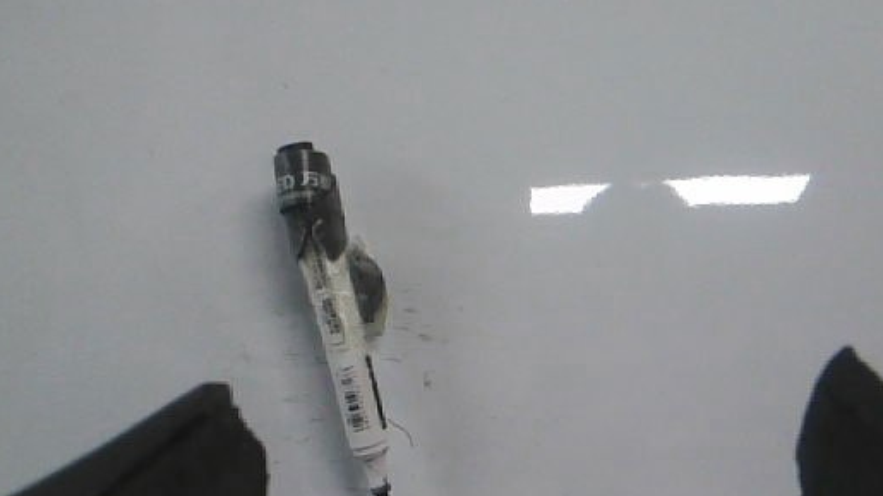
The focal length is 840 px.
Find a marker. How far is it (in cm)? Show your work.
Location: (309, 196)
Endpoints: (300, 142), (387, 435)
Span in pixels = sqrt((387 - 300)^2 + (435 - 142)^2) = 306 px
Real span ≈ 11.1 cm
Depth = focal length * real span / span in pixels = 840 * 11.1 / 306 = 30.5 cm
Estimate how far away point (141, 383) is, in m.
0.325
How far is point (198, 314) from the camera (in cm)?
32.6
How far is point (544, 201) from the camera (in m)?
0.333
